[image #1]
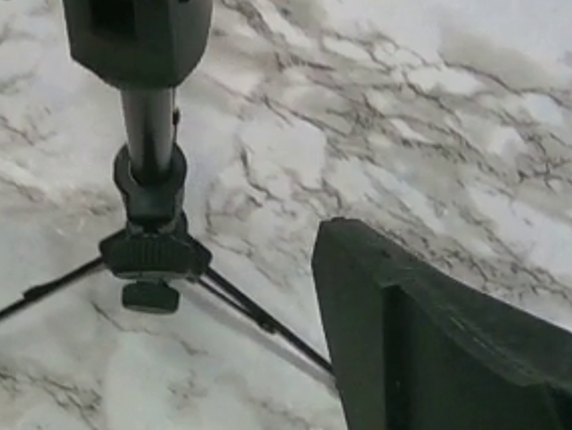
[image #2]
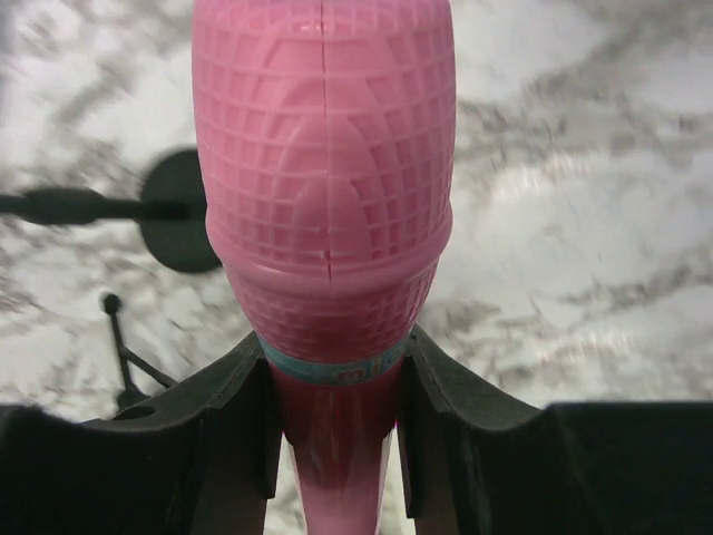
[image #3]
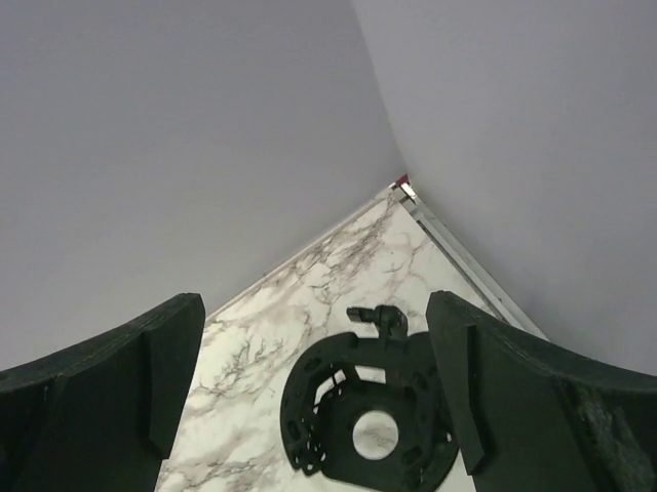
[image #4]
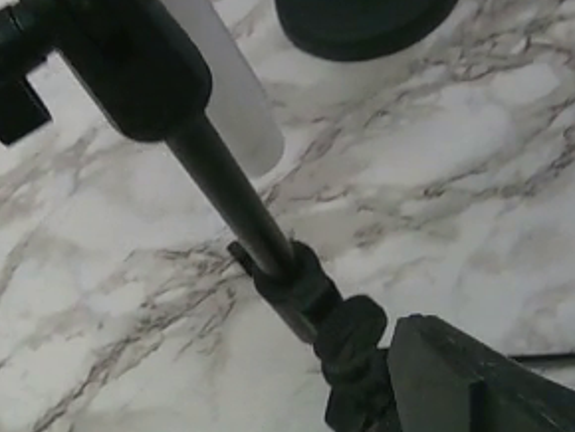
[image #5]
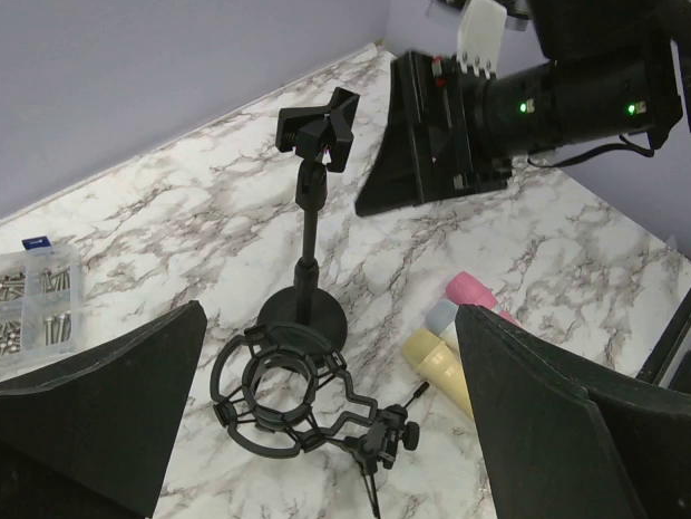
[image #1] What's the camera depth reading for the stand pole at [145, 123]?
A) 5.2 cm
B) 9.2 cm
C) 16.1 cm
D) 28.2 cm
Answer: C
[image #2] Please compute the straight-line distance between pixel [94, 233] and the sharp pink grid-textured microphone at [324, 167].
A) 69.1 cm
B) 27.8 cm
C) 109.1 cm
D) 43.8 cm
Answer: D
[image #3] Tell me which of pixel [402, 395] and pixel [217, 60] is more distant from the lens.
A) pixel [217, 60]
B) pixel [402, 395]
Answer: A
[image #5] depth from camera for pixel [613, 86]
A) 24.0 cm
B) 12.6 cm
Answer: A
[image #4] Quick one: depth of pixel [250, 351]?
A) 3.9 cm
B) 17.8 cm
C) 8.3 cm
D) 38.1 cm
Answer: D
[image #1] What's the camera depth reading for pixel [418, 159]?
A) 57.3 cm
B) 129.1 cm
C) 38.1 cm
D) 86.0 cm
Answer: C
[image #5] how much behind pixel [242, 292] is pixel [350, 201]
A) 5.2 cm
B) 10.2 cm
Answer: B
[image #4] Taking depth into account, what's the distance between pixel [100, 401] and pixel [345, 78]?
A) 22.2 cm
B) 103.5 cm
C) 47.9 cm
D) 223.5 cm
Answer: A
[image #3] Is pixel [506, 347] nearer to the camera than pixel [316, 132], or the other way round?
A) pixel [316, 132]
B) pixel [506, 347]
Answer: B
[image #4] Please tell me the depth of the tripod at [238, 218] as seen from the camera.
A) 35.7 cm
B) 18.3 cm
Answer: B
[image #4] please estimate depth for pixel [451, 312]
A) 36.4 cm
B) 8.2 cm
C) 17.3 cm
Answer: A
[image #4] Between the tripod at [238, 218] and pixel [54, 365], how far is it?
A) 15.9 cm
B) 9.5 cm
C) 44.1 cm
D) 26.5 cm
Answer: D
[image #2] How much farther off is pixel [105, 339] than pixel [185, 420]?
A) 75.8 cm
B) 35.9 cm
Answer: B
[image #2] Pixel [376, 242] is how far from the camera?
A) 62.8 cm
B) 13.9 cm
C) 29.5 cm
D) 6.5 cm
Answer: D
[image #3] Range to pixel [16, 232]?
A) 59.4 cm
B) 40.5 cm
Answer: B
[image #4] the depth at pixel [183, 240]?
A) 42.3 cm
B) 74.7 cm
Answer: A
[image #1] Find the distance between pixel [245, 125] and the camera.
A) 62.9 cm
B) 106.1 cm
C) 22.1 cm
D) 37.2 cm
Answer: D
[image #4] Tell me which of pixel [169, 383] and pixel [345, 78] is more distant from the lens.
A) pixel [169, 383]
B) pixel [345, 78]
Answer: B
